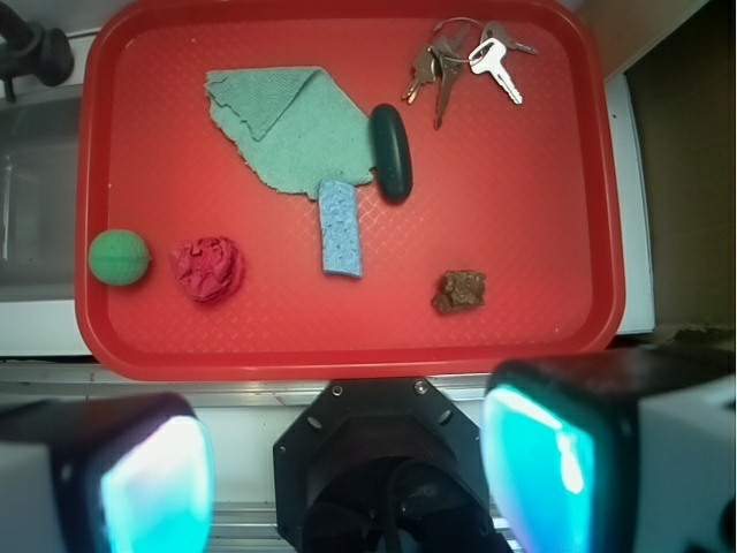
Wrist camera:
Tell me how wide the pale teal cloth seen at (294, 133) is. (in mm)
120 millimeters
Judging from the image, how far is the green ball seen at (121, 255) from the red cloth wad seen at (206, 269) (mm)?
65 millimeters
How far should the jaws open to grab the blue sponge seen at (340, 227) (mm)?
29 millimeters
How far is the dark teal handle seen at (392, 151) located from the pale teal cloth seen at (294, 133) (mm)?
87 millimeters
